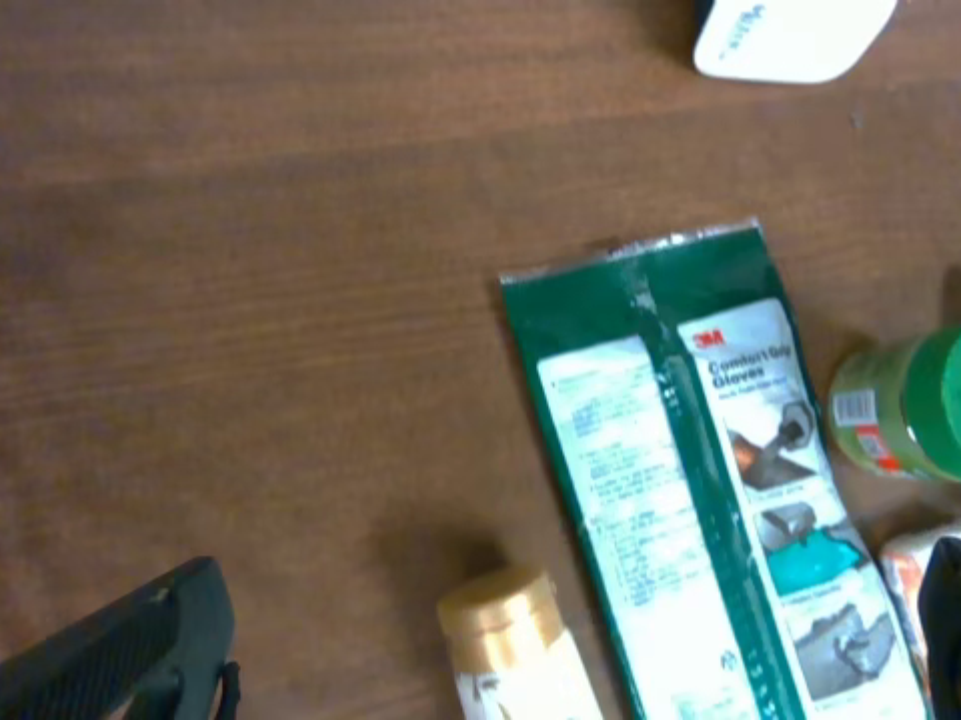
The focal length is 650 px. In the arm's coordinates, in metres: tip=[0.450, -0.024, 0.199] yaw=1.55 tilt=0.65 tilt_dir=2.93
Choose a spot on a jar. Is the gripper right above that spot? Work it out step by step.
Jar: at (511, 647)
Going straight down, the gripper lands at: (491, 512)
Gap right in the picture ≈ 0.007 m
Gap up in the picture ≈ -0.048 m
Picture right, in the arm's axes = (cos(yaw), sin(yaw)) = (cos(1.55), sin(1.55)) = (0.021, 1.000)
Picture up, in the arm's axes = (-sin(yaw), cos(yaw)) = (-1.000, 0.021)
Move = gap right · picture right + gap up · picture up = 0.007 · (0.021, 1.000) + (-0.048) · (-1.000, 0.021) = (0.048, 0.006) m
Target = tip + move = (0.450, -0.024) + (0.048, 0.006) = (0.498, -0.018) m
Distance to move = √(0.048² + 0.006²) = 0.048 m
Lined up (within 0.02 m)? 0.048 ≥ 0.02, so no
